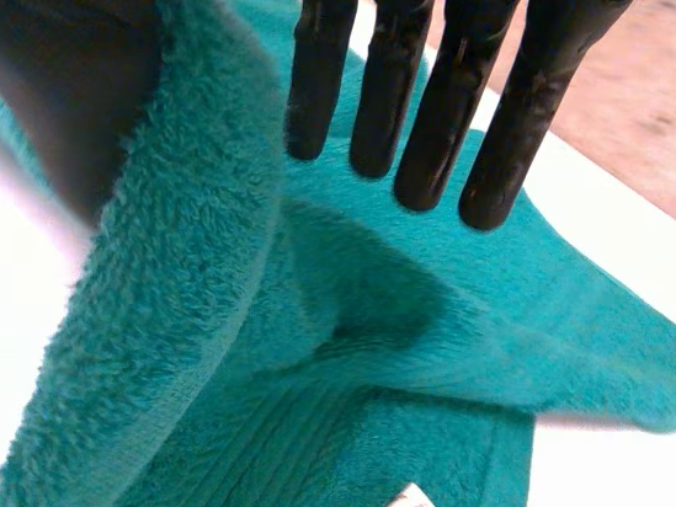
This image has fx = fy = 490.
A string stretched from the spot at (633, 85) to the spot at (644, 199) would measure 5.2 inches.
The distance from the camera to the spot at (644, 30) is 20.4 inches.
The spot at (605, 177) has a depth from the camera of 22.6 inches.
